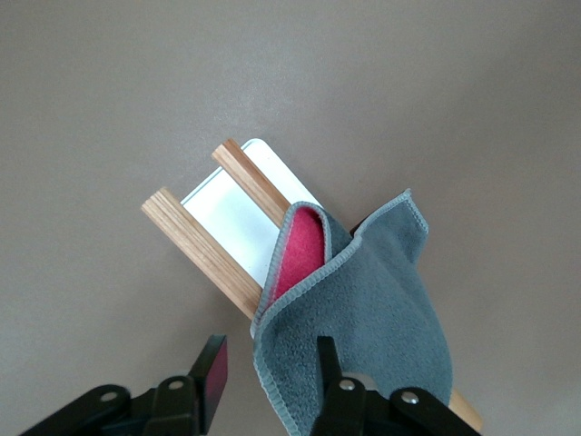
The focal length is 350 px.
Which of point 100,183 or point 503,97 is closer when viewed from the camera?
point 100,183

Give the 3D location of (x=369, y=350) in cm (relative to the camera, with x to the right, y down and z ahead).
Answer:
(4.0, 6.7, 18.4)

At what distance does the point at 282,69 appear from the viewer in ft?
0.953

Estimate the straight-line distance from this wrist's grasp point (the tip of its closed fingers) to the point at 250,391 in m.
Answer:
0.175

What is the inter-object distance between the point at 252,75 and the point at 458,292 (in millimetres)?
270

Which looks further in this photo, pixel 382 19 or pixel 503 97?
pixel 503 97

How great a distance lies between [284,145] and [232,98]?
57 millimetres

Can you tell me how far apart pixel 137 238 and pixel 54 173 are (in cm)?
8.1

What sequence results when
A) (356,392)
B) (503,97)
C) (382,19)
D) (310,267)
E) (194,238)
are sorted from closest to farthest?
(356,392), (194,238), (310,267), (382,19), (503,97)

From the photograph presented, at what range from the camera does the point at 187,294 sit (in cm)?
29.7

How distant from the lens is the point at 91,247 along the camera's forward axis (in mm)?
284

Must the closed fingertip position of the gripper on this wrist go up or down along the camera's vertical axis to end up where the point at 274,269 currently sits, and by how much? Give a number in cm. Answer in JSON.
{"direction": "up", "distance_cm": 3.9}

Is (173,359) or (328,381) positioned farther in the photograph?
(173,359)

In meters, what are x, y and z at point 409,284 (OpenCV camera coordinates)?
(0.080, 0.043, 0.240)

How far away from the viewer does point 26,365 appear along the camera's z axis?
285 millimetres

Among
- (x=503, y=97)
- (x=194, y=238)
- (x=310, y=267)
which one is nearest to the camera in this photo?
(x=194, y=238)

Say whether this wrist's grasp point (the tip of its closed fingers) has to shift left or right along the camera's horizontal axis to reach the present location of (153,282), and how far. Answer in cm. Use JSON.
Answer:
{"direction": "left", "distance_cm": 10.6}

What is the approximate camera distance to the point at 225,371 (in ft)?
0.531

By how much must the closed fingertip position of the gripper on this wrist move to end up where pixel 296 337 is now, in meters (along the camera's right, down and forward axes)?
(0.012, -0.008, 0.002)

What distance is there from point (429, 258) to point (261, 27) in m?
0.248

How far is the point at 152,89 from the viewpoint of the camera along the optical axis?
0.279m

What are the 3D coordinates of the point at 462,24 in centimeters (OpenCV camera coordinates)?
(14.9, -17.3, 30.7)

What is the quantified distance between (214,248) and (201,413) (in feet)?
0.234

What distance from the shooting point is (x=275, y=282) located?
0.568 ft

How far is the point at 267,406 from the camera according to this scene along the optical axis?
0.316 meters

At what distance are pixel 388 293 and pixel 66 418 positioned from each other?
15.9cm

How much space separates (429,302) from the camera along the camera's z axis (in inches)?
9.61
